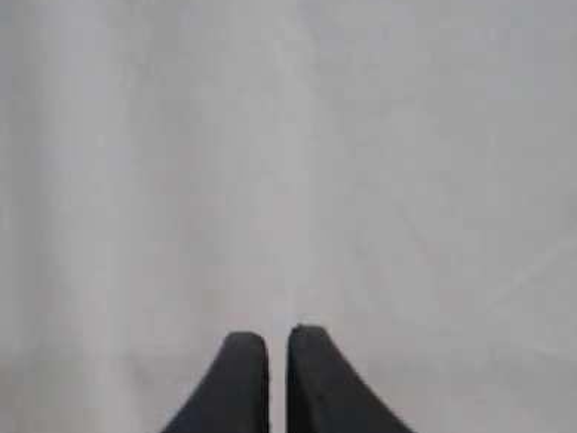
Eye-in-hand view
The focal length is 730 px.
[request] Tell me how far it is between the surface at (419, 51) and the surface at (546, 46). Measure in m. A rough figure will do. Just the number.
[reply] 0.10
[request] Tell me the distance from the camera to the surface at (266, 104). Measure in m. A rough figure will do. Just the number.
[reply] 0.69
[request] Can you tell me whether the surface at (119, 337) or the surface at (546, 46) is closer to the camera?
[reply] surface at (546, 46)
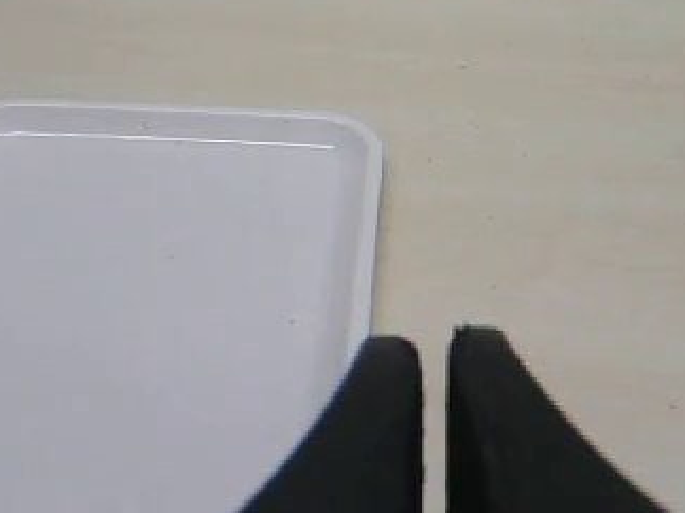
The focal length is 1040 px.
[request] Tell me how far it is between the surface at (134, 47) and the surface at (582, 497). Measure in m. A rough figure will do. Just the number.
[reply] 0.55
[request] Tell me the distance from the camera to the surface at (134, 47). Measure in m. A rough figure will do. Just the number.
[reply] 0.59
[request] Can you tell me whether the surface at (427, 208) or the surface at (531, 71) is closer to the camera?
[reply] surface at (427, 208)
